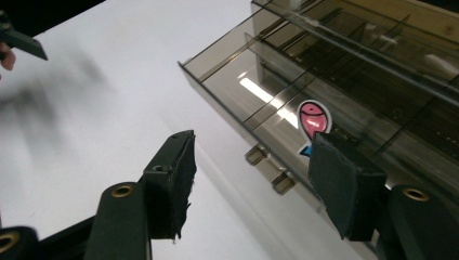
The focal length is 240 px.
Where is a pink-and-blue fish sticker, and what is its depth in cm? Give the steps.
Location: (314, 116)
Opposite edges: (299, 128), (330, 127)
Span in the image = sqrt((330 - 299)**2 + (128 - 127)**2) = 31 px
Actual span ~ 2.1 cm
Distance = focal length * actual span / span in the image = 240 * 2.1 / 31 = 16.3 cm
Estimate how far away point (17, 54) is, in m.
0.447
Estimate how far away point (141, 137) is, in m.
0.282
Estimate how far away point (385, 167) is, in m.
0.193
